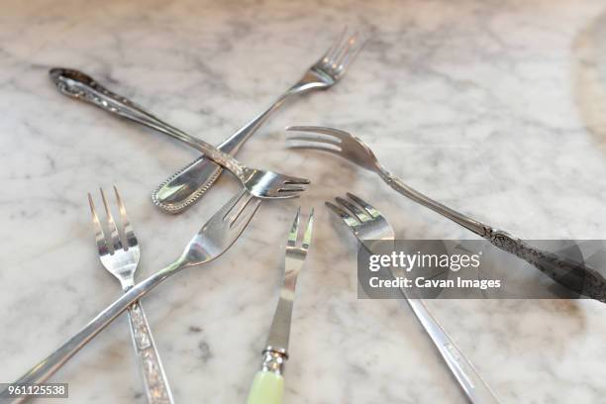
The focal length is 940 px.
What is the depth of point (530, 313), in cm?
37.6
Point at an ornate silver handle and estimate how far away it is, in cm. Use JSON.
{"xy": [513, 245], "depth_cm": 38.7}
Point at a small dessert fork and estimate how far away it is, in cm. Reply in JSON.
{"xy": [145, 118], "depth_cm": 44.1}
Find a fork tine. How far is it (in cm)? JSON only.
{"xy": [111, 224], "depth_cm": 39.5}
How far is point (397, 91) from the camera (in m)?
0.469
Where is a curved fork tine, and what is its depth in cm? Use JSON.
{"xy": [321, 131], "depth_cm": 43.3}
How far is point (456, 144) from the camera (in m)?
0.442
